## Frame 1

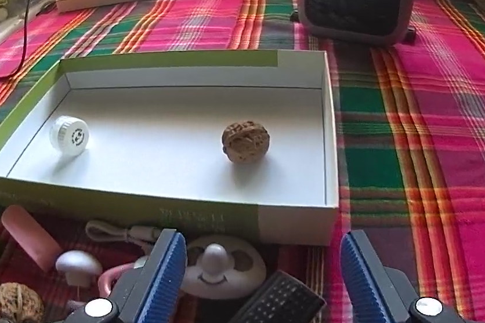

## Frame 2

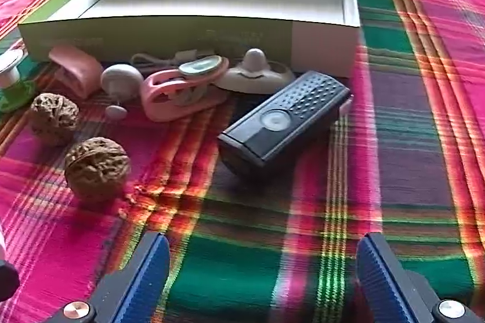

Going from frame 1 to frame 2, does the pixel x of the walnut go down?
Yes
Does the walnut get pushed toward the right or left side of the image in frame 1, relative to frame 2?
Right
